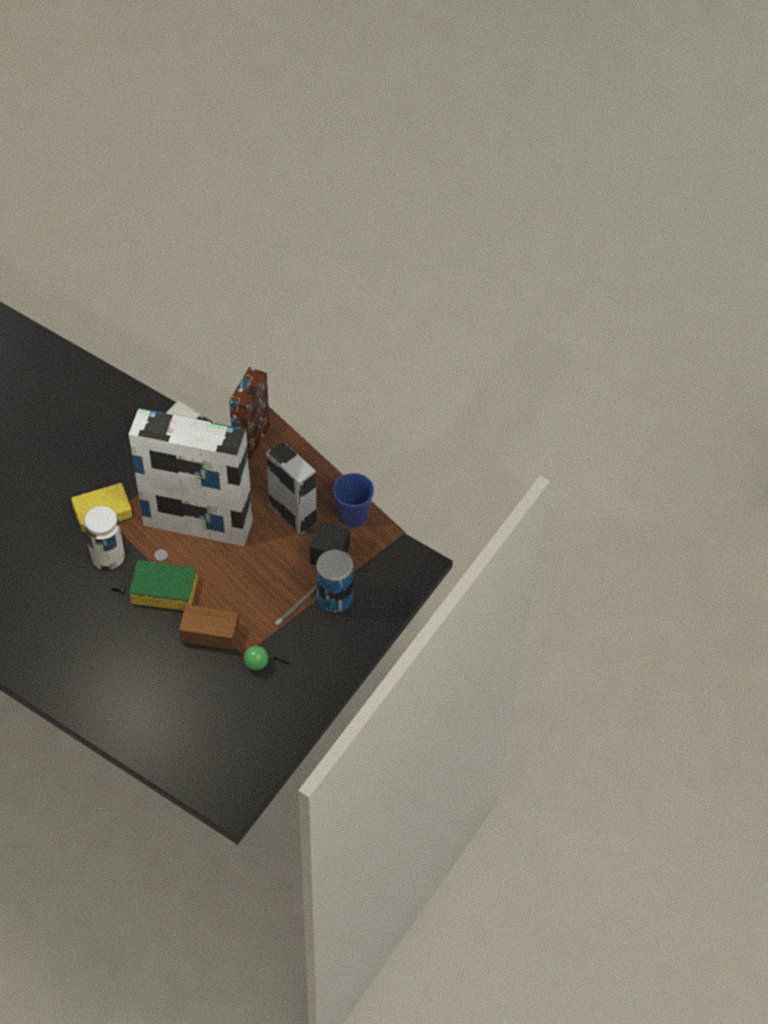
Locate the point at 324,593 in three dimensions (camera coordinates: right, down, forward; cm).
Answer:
(-10.9, 14.9, 344.0)

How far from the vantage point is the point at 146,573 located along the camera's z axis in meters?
3.483

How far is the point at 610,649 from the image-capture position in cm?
449.6

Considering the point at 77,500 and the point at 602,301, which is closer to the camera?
the point at 77,500

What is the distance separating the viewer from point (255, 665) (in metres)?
3.393

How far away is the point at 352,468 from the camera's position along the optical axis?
477.4cm

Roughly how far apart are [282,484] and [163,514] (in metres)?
0.236

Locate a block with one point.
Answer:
(328, 540)

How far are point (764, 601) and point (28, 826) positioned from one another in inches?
72.06

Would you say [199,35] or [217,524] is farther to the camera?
[199,35]

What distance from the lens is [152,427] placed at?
334.8cm

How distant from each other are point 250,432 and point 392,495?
1.156 m

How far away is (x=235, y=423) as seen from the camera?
3598 mm

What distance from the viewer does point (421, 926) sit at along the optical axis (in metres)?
4.104

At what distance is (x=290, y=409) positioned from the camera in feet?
15.988

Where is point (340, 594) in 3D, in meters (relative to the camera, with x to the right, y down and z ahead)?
(-0.080, 0.151, 3.435)

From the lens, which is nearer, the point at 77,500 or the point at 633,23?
the point at 77,500

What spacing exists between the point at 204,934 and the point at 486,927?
0.615 m
